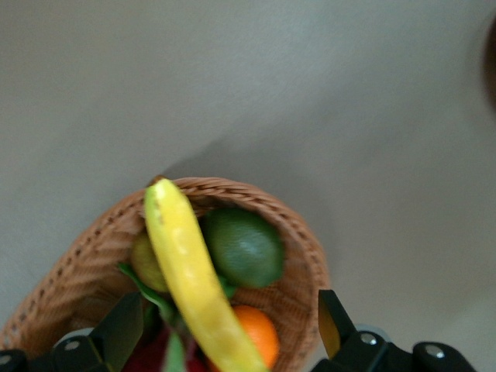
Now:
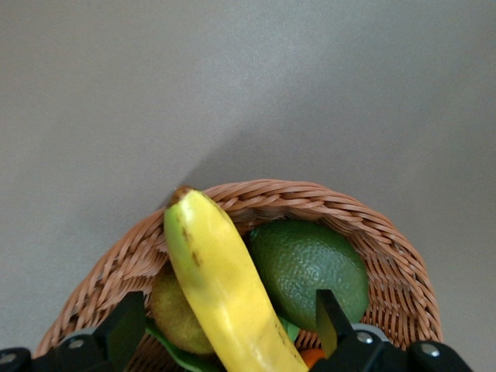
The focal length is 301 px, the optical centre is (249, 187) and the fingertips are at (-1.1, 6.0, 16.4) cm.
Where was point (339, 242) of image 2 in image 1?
[266, 229]
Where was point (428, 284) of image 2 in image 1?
[323, 265]
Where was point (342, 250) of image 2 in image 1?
[266, 233]
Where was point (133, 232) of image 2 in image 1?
[124, 201]
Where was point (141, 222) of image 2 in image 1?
[130, 195]
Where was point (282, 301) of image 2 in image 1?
[220, 261]
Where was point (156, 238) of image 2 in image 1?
[139, 206]
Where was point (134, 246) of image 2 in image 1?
[124, 209]
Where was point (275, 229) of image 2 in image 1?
[223, 213]
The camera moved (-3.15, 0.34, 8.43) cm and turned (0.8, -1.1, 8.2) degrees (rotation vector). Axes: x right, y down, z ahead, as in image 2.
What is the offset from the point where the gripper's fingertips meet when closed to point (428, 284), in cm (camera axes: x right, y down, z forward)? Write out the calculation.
Match in image 1: (323, 265)
Lens distortion: small
Corrected for the turn = (323, 265) rotated by (-0.8, 1.1, -8.2) degrees = (340, 258)
Shift in x = 340 - 428 = -88 px
Pixels from centre = 340 - 249 = 91 px
Depth = (focal length · move right - pixels from centre · move ahead) / shift = (301 · (-3.15) - 91 · 8.43) / (-88) = (-948.15 - 767.13) / (-88) = -1715.28 / (-88) = 19.5 cm
Right of the camera ≈ 11.7 cm
Down from the camera ≈ 6.4 cm
Offset = (right, down, depth) - fingertips = (11.7, 6.4, 19.5) - (-1.1, 6.0, 16.4) = (12.8, 0.4, 3.1) cm
Would the fingertips close on that exact spot? no
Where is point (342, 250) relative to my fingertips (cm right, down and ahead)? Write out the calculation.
Match in image 1: (266, 233)
Lens distortion: small
Corrected for the turn = (266, 233) rotated by (-0.8, 1.1, -8.2) degrees = (279, 234)
Shift in x = 279 - 342 = -63 px
Pixels from centre = 279 - 249 = 30 px
Depth = (focal length · move right - pixels from centre · move ahead) / shift = (301 · (-3.15) - 30 · 8.43) / (-63) = (-948.15 - 252.9) / (-63) = -1201.05 / (-63) = 19.1 cm
Right of the camera = (x - centre x) · depth / focal length = (342 - 249) · 19.1 / 301 = 5.9 cm
Down from the camera = (y - centre y) · depth / focal length = (250 - 187) · 19.1 / 301 = 4.0 cm
Offset = (right, down, depth) - fingertips = (5.9, 4.0, 19.1) - (-1.1, 6.0, 16.4) = (7.0, -2.0, 2.7) cm
Would the fingertips close on that exact spot? no
